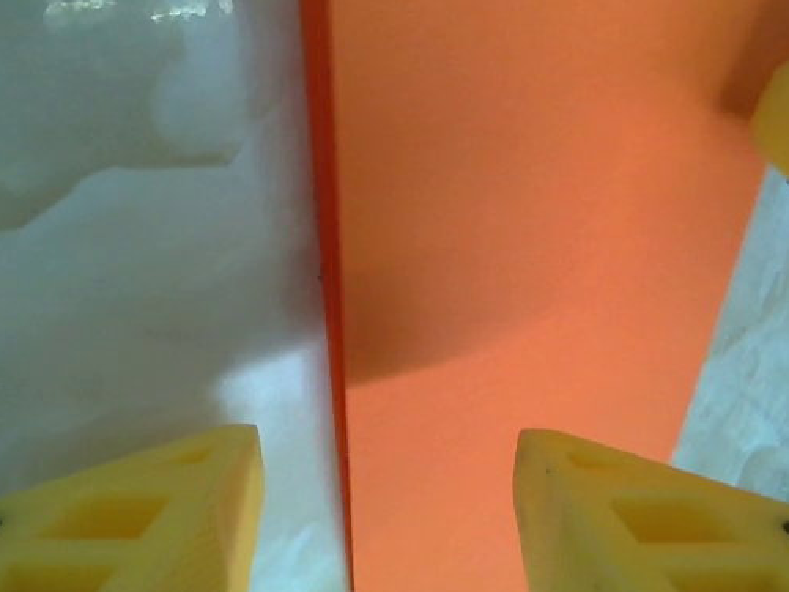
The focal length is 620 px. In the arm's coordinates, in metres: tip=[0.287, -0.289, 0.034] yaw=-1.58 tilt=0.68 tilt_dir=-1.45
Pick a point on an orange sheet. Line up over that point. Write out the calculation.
Orange sheet: at (523, 213)
Spot straight below the gripper: (339, 411)
Offset right in the picture ≈ 0.033 m
Offset up in the picture ≈ 0.030 m
Picture right, in the arm's axes = (cos(yaw), sin(yaw)) = (cos(-1.58), sin(-1.58)) = (-0.009, -1.000)
Picture up, in the arm's axes = (-sin(yaw), cos(yaw)) = (1.000, -0.009)
Move = offset right * picture right + offset up * picture up = 0.033 * (-0.009, -1.000) + 0.030 * (1.000, -0.009) = (0.030, -0.033) m
Target = tip + move = (0.287, -0.289) + (0.030, -0.033) = (0.317, -0.322) m
Length of the move = sqrt(0.030^2 + (-0.033)^2) = 0.045 m
Already lined up (within 0.02 m)? 0.045 >= 0.02, so no
